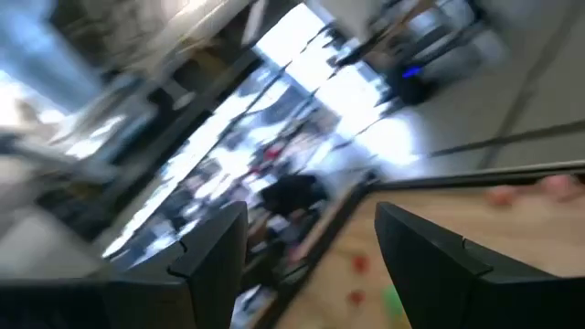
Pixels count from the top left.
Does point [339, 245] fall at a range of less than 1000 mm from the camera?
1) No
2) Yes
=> 2) Yes
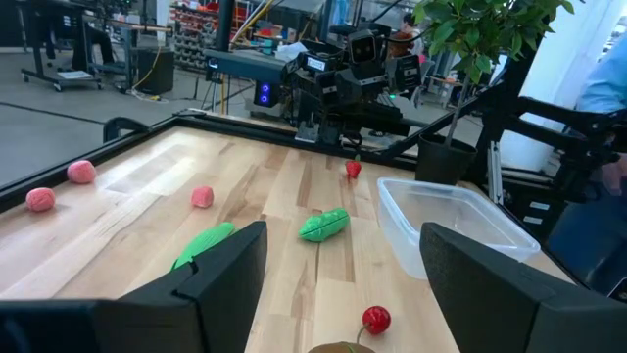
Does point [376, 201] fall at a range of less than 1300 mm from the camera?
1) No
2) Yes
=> 2) Yes
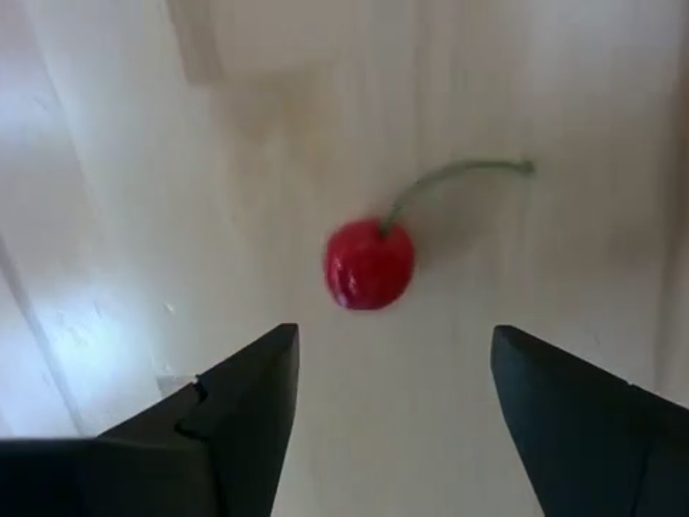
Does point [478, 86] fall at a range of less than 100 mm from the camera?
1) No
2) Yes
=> 1) No
